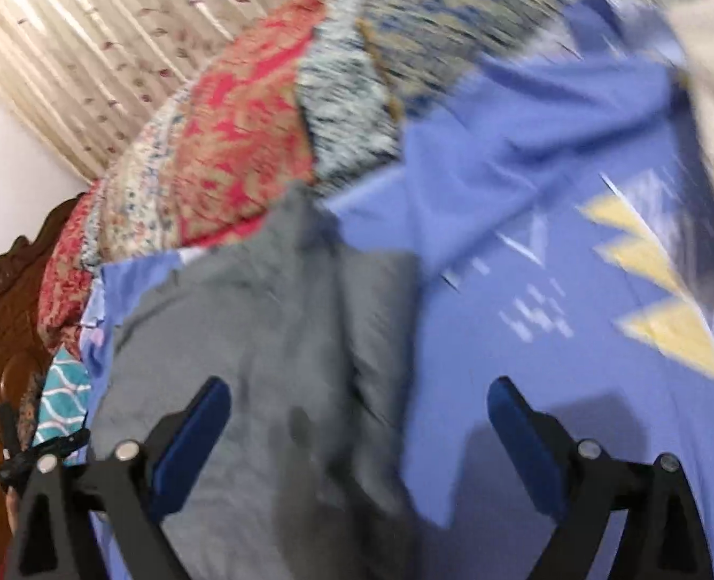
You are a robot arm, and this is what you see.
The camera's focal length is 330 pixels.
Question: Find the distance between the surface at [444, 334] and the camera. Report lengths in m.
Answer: 0.184

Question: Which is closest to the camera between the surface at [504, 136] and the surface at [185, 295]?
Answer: surface at [504, 136]

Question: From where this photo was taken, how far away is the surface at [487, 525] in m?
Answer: 0.116

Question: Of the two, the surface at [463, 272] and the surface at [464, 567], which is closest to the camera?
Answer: surface at [464, 567]

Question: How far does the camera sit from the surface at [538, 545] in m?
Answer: 0.096

